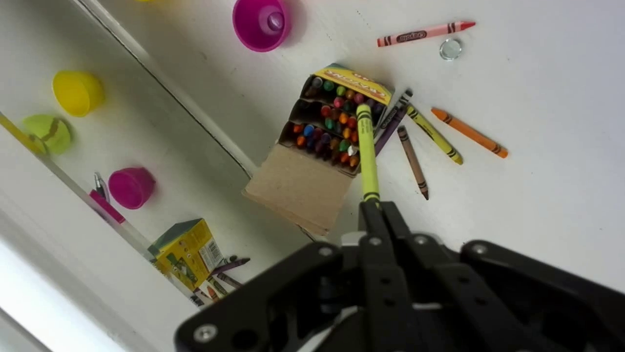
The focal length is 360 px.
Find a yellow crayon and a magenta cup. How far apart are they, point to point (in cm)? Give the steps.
Yellow crayon: at (413, 113), depth: about 38.1 cm
Magenta cup: at (131, 180), depth: about 49.0 cm
Difference across the image: about 36.3 cm
Depth difference = 49.0 - 38.1 = 10.9 cm
Distance = sqrt(difference across the image^2 + depth difference^2) = sqrt(36.3^2 + 10.9^2) = 37.9 cm
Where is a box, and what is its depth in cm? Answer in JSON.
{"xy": [298, 185], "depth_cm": 28.4}
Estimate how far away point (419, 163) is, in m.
0.408
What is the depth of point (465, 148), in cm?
38.8
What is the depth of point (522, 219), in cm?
40.3
